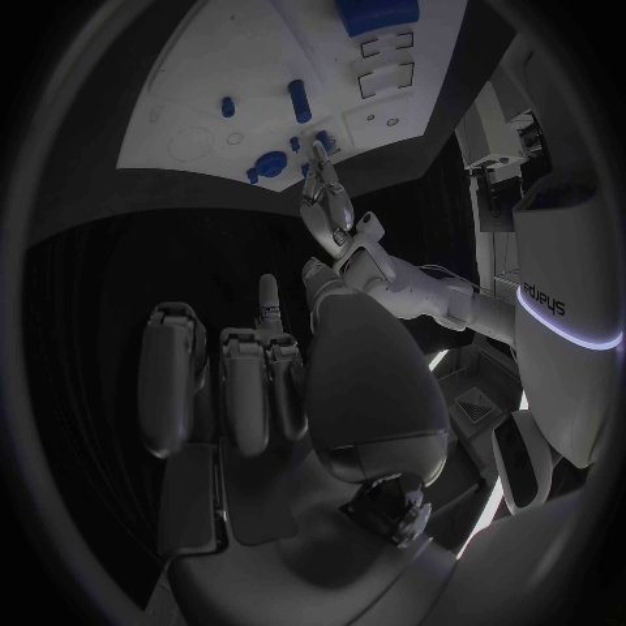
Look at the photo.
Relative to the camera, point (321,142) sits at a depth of 23.0 cm.
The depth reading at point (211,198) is 33.9 cm.
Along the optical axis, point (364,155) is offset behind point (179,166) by 16.9 cm.
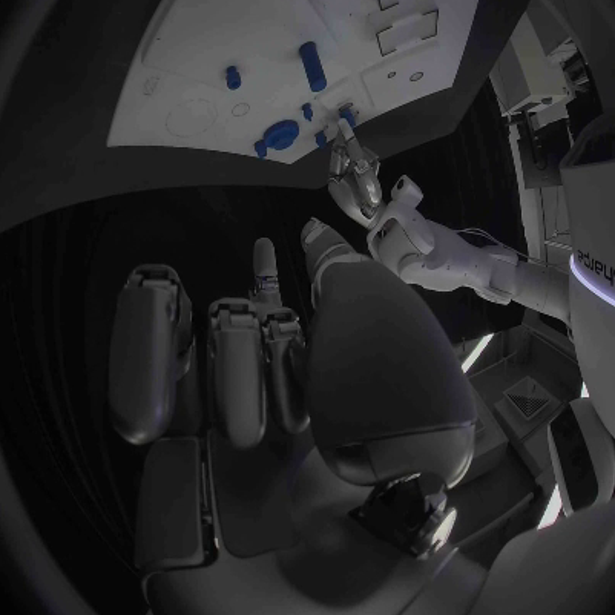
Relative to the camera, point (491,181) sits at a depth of 89.9 cm.
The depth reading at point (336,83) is 21.0 cm.
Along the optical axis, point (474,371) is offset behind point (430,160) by 131.6 cm.
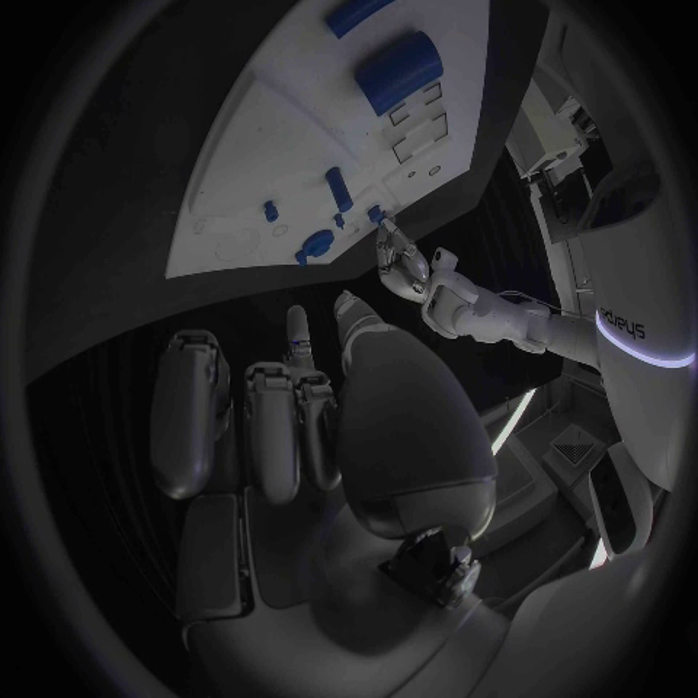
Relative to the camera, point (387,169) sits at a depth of 22.7 cm.
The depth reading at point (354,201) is 27.0 cm.
